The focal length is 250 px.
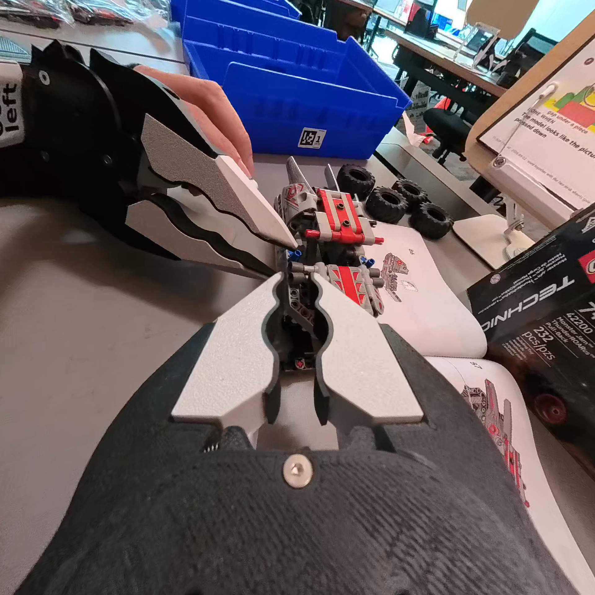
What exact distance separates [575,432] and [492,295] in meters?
0.130

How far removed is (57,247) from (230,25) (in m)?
0.432

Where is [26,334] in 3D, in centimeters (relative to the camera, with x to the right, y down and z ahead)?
(-17.3, 2.4, 15.9)

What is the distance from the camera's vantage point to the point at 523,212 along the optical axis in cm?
37.8

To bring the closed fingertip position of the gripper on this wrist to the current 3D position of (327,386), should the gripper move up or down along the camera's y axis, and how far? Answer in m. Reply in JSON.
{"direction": "down", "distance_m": 0.040}

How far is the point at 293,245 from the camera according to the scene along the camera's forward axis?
0.153m

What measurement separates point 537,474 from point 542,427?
0.156ft

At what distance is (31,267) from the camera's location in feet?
0.608

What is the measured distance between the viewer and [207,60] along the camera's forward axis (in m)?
0.404

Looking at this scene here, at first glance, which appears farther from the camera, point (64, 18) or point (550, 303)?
point (64, 18)

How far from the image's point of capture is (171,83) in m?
0.158

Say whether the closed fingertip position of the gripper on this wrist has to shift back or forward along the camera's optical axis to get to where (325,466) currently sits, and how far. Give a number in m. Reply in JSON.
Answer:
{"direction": "back", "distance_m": 0.102}

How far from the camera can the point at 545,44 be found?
5.260 feet

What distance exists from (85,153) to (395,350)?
192mm

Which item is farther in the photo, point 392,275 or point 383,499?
point 392,275

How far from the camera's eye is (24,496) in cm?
12.0

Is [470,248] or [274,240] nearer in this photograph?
[274,240]

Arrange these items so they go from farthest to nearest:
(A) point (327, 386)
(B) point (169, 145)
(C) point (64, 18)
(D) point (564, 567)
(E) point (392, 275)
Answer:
(C) point (64, 18) > (E) point (392, 275) > (D) point (564, 567) > (B) point (169, 145) > (A) point (327, 386)

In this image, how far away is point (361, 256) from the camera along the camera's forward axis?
0.592 feet

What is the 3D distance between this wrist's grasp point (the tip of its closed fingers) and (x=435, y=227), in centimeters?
28.0

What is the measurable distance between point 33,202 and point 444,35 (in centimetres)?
560.1

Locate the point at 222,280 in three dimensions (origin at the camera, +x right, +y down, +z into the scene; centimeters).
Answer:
(-6.7, -1.5, 22.3)

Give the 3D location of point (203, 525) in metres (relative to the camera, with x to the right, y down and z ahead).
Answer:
(-0.016, 0.039, 0.043)

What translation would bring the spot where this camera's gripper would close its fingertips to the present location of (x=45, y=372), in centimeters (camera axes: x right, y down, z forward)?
(-15.3, 6.0, -0.2)

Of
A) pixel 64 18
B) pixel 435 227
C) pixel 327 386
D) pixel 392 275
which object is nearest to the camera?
pixel 327 386

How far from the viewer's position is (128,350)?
0.170m

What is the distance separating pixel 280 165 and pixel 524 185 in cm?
29.5
